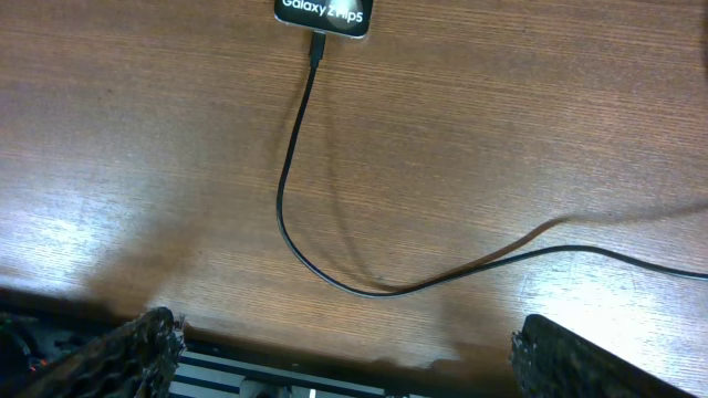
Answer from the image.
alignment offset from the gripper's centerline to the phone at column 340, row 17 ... Left by 10 mm / up by 83 mm.
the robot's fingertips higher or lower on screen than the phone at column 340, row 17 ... Lower.
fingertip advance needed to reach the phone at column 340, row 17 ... 232 mm.
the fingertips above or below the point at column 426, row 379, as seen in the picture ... Above.
